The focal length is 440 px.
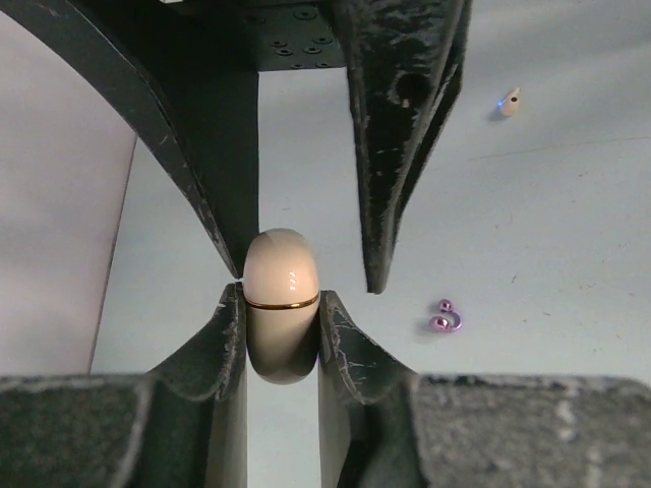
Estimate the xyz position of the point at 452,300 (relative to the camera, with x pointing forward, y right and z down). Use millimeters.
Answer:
(401, 113, 51)

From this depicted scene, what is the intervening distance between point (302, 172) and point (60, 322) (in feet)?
1.064

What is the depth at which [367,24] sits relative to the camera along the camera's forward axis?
8.3 centimetres

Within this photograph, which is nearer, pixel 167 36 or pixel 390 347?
pixel 167 36

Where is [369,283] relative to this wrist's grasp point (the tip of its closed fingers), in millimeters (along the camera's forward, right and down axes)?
(2, 27, -6)

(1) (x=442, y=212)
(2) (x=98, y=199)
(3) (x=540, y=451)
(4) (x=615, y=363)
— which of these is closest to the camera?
(3) (x=540, y=451)

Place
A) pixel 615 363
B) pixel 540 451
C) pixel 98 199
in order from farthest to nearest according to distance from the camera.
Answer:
pixel 98 199, pixel 615 363, pixel 540 451

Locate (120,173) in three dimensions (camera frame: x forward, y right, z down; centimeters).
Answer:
(56.7, -27.4, -9.4)

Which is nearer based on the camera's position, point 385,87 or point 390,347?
point 385,87

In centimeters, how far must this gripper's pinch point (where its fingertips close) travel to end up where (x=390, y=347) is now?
27.7

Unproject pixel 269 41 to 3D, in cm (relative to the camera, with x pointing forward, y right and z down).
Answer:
(13.5, -1.8, -6.3)

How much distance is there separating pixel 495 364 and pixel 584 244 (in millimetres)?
125

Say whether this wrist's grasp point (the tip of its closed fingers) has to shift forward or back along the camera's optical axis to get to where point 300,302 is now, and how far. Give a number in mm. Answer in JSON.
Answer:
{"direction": "back", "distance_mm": 25}

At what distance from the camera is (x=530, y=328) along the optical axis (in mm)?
375

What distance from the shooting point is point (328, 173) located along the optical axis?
47.5cm

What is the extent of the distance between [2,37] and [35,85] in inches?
2.04

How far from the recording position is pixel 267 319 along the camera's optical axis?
0.113m

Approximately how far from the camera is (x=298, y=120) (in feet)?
1.662

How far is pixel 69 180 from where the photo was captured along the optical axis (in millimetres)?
492

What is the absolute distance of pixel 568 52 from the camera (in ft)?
1.413

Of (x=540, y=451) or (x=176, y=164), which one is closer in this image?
(x=540, y=451)

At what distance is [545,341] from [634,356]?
0.060 m

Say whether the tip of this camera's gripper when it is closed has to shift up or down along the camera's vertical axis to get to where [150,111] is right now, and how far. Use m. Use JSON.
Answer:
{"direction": "up", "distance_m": 0.054}

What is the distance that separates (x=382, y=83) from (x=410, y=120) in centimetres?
1.2

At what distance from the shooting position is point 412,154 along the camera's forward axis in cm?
11.2

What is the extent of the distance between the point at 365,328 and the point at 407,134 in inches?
12.97

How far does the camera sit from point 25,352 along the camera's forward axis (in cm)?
43.7
